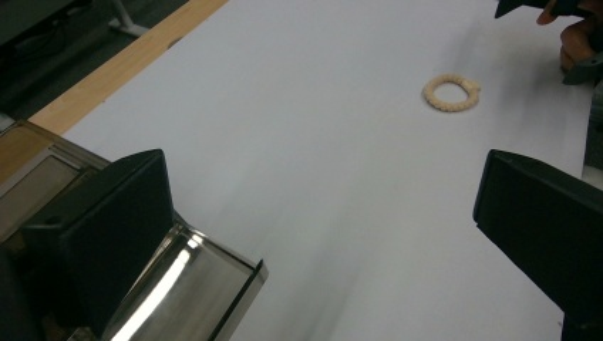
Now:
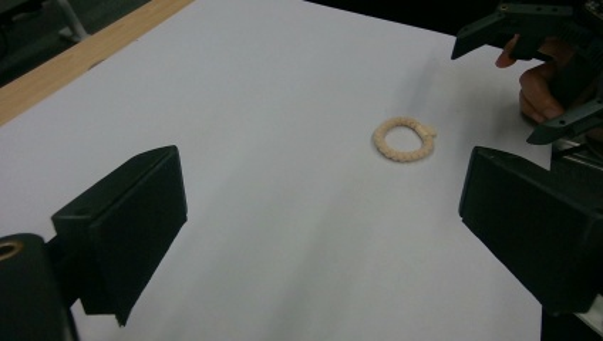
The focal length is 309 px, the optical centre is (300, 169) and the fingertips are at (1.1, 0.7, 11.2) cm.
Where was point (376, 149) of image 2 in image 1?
[426, 102]
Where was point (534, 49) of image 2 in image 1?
[573, 5]
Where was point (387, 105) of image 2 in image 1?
[435, 65]
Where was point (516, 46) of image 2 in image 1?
[556, 4]
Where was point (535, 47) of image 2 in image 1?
[574, 4]
